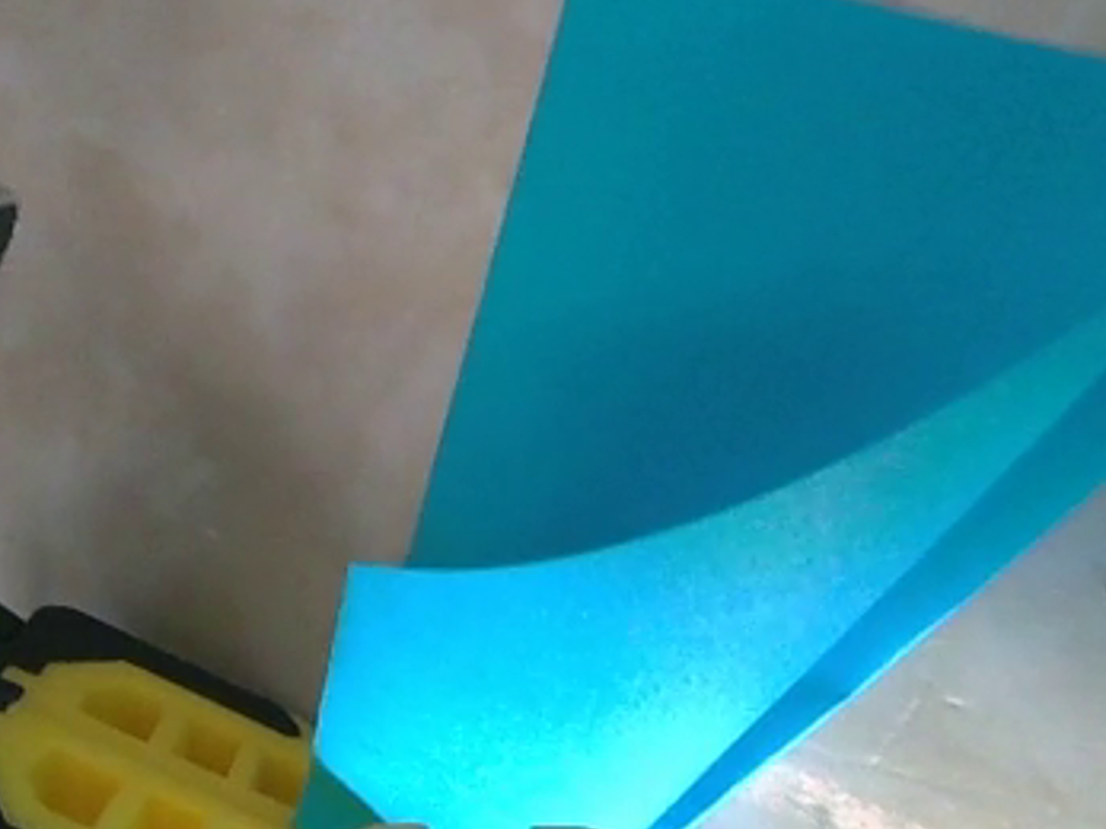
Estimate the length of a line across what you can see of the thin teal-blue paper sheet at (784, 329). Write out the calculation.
Physical size ≈ 7.3 cm
Endpoints: (553, 57), (991, 572)
Size in pixels = √((991 - 553)² + (572 - 57)²) = 676 px
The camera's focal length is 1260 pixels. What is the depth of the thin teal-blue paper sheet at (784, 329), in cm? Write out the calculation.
Distance = focal length · physical size / size in pixels = 1260 · 7.3 / 676 = 13.6 cm
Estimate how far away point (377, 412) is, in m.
0.17
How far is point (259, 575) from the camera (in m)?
0.18
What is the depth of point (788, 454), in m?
0.13
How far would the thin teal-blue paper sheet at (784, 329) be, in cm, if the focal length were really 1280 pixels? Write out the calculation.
Distance = focal length · physical size / size in pixels = 1280 · 7.3 / 676 = 13.8 cm
